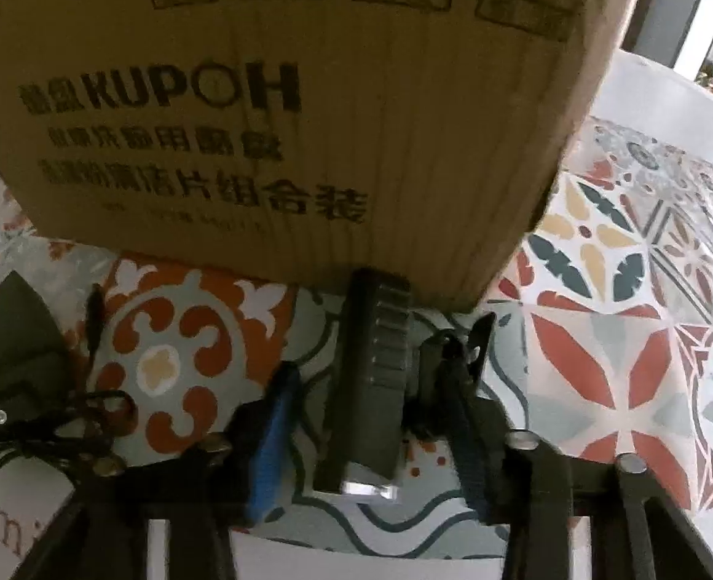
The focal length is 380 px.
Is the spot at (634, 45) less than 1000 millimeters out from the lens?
No.

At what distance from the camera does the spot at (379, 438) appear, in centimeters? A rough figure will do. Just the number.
9

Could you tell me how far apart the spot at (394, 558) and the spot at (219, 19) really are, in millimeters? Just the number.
149

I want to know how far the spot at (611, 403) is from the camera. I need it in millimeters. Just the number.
124

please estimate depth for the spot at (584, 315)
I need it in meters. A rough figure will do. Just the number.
0.15

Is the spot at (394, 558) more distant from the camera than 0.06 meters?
Yes.

